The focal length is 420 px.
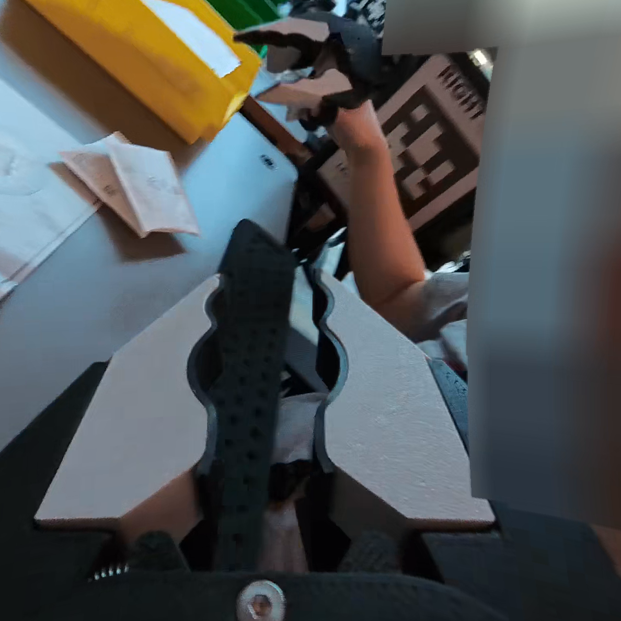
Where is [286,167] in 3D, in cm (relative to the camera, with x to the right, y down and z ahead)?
(-5.1, -27.0, 79.9)

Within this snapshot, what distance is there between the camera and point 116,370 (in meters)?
0.09

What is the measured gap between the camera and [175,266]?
0.43m

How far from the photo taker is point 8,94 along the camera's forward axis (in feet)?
1.25

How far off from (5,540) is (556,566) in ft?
0.25

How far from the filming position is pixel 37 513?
6.0cm

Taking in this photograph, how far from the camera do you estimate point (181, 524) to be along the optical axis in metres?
0.07

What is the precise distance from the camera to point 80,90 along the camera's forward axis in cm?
46.6

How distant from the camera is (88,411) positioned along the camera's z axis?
7.8 centimetres

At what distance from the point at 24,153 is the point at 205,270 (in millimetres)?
198

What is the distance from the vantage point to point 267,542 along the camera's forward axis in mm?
341

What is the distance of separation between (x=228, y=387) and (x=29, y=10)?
51.4 cm

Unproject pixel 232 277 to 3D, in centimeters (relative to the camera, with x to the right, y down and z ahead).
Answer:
(-8.8, -3.5, 45.4)

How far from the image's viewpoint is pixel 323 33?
0.43 meters

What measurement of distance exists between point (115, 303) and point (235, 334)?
0.375 feet

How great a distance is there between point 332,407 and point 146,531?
39 mm

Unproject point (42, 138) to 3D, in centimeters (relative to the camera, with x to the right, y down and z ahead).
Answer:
(-25.8, -16.4, 38.3)
